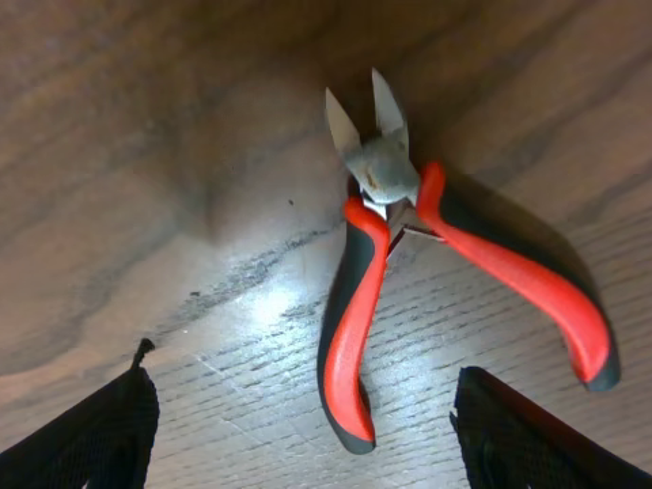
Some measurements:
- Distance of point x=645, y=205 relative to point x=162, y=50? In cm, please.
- Roughly 12.4 cm in a straight line.
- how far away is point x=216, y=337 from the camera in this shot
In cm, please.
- About 13.4 cm.
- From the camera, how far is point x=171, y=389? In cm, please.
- It's roughly 14.3 cm from the lens.
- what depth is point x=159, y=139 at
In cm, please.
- Point x=159, y=139 sits about 10.9 cm away.
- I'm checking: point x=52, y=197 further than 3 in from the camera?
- yes
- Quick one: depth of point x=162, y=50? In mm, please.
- Looks like 100 mm.
